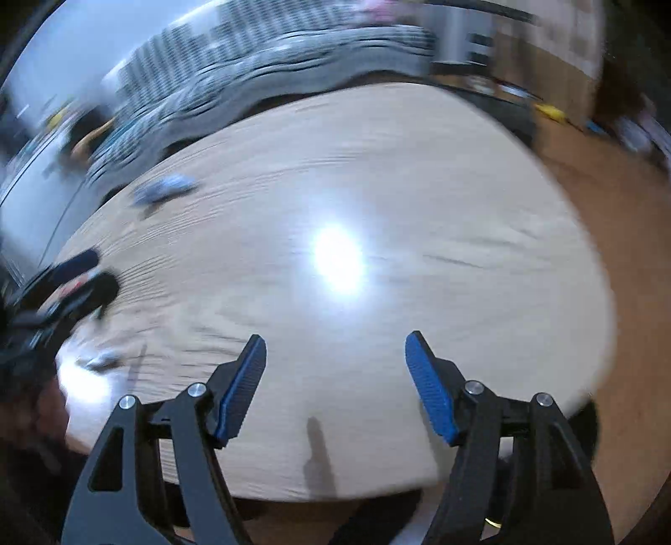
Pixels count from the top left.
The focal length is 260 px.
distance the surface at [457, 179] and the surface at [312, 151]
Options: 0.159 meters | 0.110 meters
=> 0.159 meters
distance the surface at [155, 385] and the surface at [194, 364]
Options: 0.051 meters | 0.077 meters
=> 0.051 meters
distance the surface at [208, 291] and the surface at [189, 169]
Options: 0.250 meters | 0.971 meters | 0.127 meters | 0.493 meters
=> 0.250 meters
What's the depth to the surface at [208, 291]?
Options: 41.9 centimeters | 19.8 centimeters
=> 19.8 centimeters
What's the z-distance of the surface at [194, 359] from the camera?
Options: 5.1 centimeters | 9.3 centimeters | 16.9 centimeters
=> 16.9 centimeters
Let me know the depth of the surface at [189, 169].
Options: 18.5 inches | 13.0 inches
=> 13.0 inches
